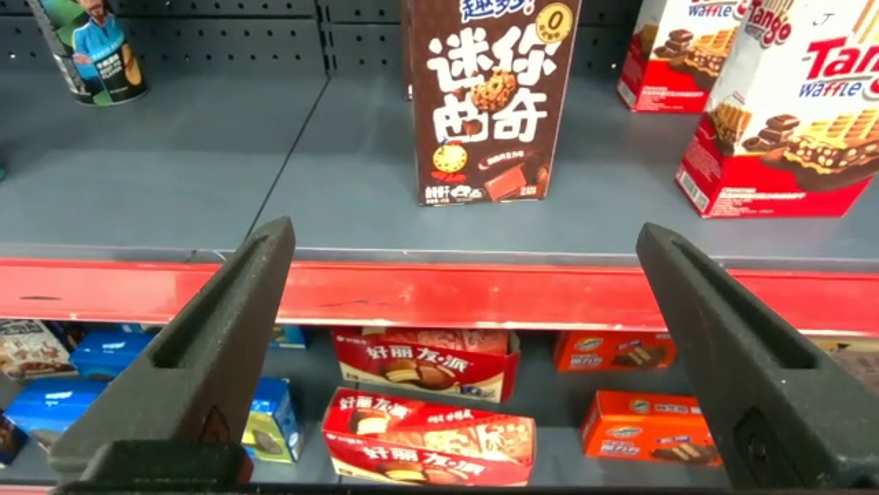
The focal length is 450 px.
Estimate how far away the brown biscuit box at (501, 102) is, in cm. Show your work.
Real size ≈ 8.8 cm
Opposite edges: (414, 102), (562, 102)
Size in the image = 562 - 414 = 148 px
Distance from the camera = focal length * real size / size in the image = 450 * 8.8 / 148 = 26.8 cm
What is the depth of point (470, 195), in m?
0.305
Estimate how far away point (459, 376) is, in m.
0.603
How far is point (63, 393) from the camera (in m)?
0.499
